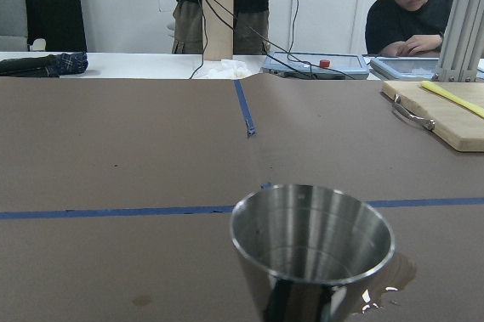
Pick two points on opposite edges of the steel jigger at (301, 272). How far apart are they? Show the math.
Actual size ≈ 3.8 cm
Edge pixels: (244, 272), (379, 272)
Size in pixels = 379 - 244 = 135 px
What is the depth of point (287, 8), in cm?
244.6
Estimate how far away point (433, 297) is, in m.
0.252
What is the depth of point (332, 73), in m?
1.063
